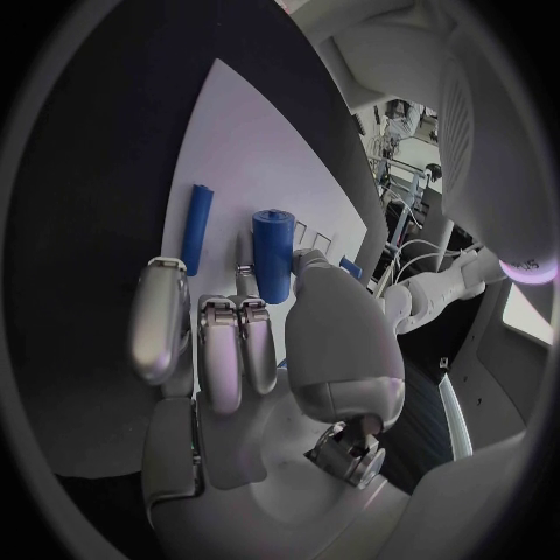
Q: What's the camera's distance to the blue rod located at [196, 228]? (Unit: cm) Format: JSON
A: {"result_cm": 9.0}
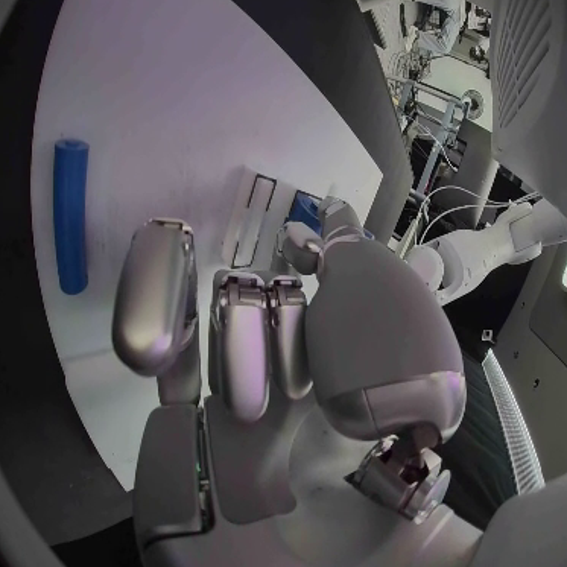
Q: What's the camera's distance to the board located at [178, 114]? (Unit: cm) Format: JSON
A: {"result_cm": 7.7}
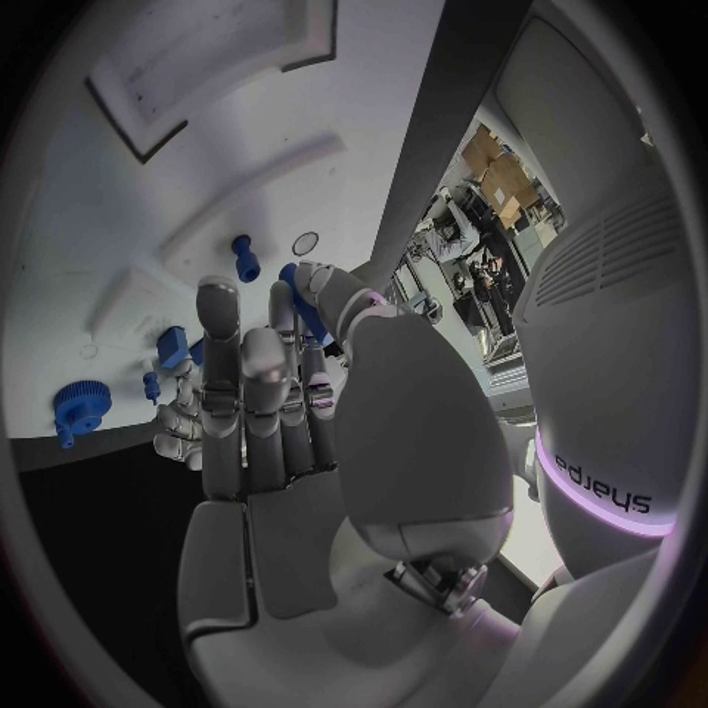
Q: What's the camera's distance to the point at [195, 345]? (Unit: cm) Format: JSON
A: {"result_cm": 14.3}
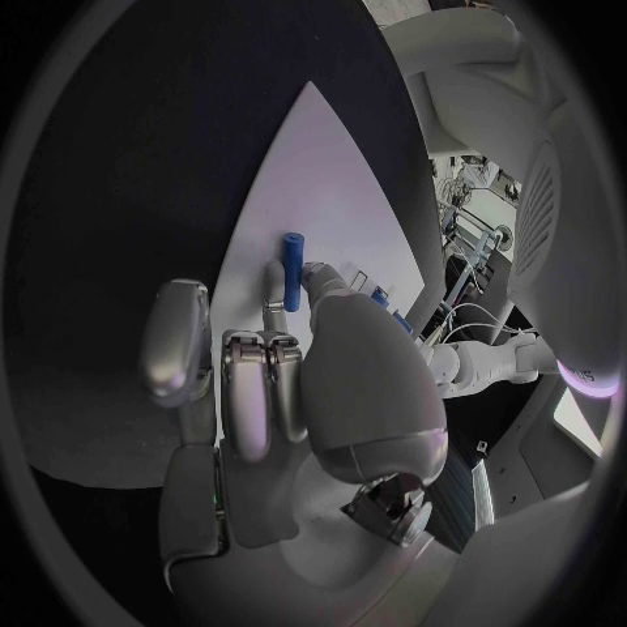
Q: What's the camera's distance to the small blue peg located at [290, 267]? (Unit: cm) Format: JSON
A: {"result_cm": 11.9}
